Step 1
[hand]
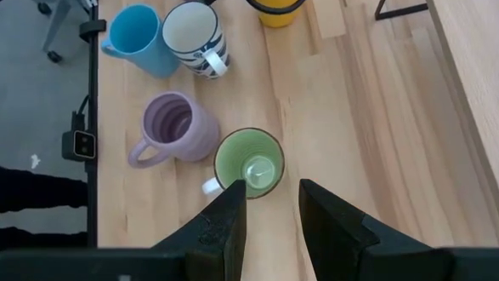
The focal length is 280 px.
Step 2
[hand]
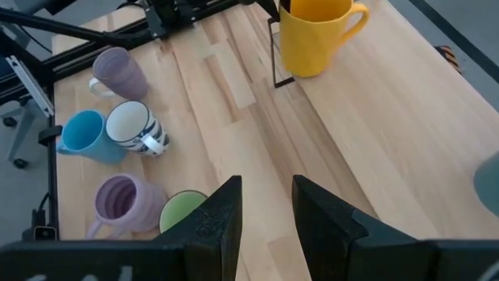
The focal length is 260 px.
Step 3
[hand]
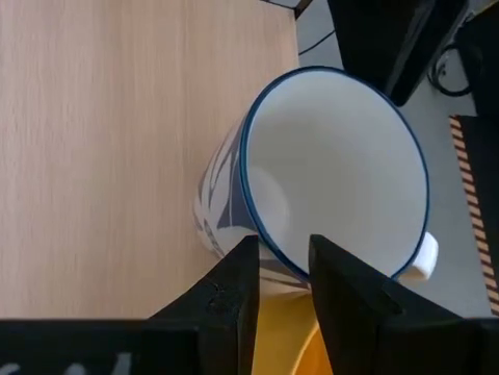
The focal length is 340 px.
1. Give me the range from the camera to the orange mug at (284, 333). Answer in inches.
Approx. 5.2in
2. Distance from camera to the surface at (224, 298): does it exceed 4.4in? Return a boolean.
False
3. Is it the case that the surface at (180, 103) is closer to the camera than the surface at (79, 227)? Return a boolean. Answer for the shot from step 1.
True
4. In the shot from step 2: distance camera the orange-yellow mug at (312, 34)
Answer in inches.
Approx. 12.1in
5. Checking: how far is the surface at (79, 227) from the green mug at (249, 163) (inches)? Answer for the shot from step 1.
Approx. 52.5in
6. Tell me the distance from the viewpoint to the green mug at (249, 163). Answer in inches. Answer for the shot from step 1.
Approx. 17.0in
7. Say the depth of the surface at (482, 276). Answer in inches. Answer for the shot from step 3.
Approx. 69.5in
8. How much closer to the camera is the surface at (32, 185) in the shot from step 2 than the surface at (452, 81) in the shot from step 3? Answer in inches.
19.1in
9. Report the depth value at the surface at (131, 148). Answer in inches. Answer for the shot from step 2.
Approx. 18.6in
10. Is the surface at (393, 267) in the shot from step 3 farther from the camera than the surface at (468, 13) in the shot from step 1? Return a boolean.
False
